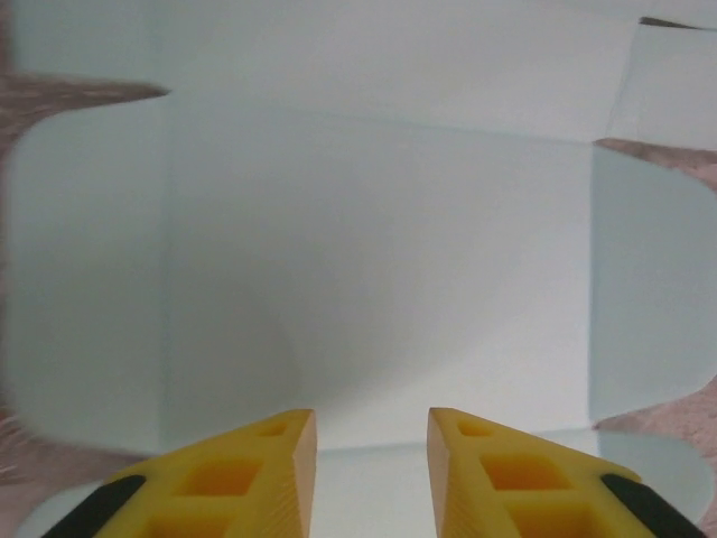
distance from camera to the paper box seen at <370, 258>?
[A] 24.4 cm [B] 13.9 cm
[B] 13.9 cm
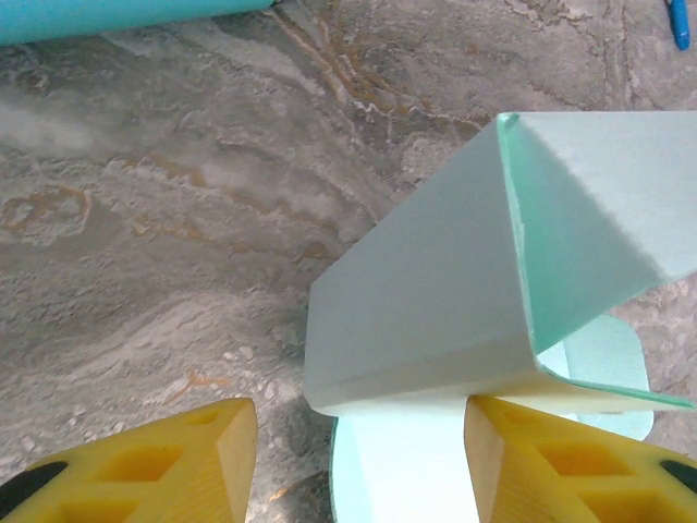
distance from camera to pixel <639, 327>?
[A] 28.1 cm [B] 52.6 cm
[A] 28.1 cm
